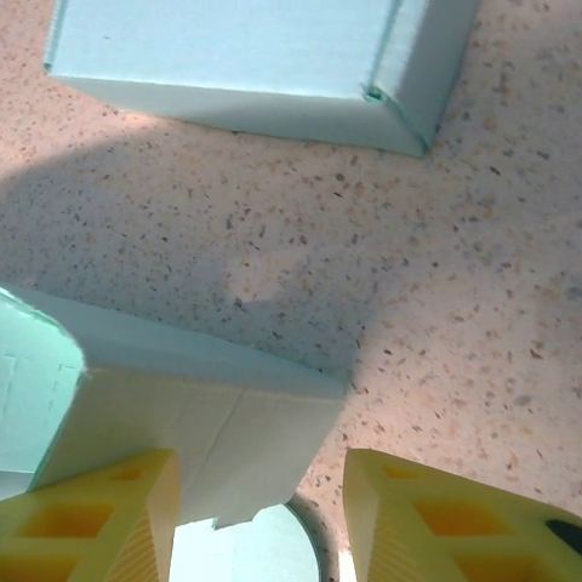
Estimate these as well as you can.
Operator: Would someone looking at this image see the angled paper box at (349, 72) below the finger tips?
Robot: no
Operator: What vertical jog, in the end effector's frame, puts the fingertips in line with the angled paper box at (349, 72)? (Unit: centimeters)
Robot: 7.0 up
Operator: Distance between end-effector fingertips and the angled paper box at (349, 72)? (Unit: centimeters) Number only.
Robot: 9.4
